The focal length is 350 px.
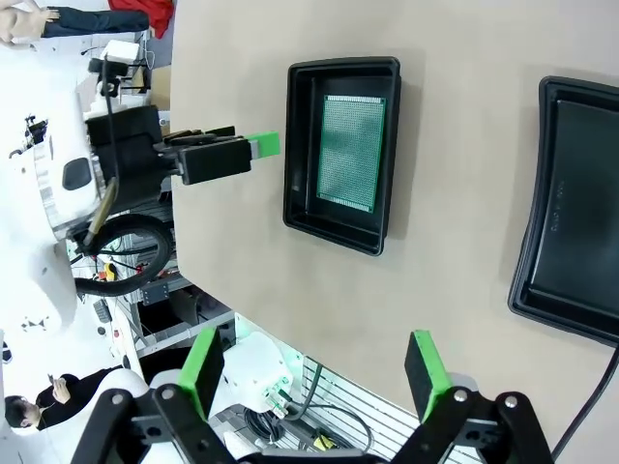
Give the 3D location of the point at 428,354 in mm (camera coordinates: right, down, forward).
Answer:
(44, 41, 116)

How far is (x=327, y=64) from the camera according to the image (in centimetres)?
31.6

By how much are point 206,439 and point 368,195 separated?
0.311 metres

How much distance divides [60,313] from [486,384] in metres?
0.419

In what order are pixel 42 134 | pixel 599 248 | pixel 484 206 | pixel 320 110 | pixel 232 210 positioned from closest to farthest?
pixel 599 248 < pixel 484 206 < pixel 320 110 < pixel 232 210 < pixel 42 134

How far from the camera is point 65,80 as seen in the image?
7.161 ft

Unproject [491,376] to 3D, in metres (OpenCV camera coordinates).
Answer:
(0.186, 0.138, 0.300)

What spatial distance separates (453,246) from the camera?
12.11 inches

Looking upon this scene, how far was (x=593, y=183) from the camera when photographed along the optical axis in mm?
204

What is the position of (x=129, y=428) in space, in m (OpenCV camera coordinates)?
(-0.055, 0.057, 0.084)

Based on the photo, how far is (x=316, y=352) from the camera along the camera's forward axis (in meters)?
0.469

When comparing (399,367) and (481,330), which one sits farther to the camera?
(399,367)

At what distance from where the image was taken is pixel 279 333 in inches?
20.48

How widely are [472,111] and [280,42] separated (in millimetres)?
262

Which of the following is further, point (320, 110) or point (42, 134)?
point (42, 134)

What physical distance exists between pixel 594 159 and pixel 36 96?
326.0 centimetres

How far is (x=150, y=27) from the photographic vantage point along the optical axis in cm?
239.9

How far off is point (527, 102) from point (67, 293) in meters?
0.434

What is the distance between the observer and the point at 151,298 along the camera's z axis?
166.0cm

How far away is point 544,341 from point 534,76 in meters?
0.233

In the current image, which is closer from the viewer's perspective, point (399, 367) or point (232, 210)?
point (399, 367)

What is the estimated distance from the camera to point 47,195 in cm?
20.3

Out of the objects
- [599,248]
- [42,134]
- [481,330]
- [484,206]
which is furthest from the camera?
[42,134]
